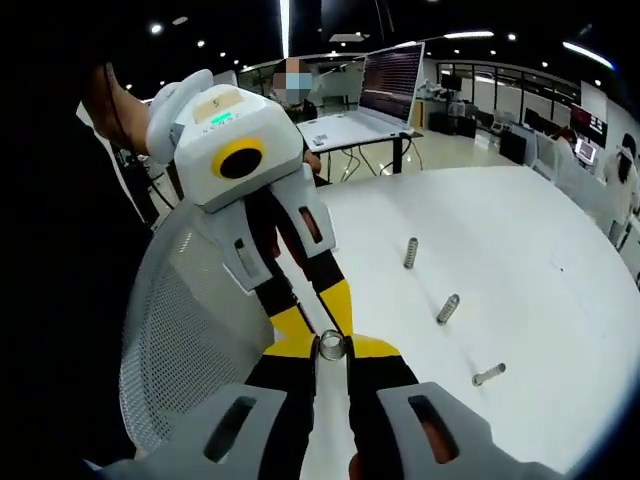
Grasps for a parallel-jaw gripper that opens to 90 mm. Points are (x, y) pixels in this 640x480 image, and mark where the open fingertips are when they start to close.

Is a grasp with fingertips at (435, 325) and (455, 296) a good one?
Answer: Yes

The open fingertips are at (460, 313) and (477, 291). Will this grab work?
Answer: No

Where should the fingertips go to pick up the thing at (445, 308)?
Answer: [[428, 300], [465, 321]]

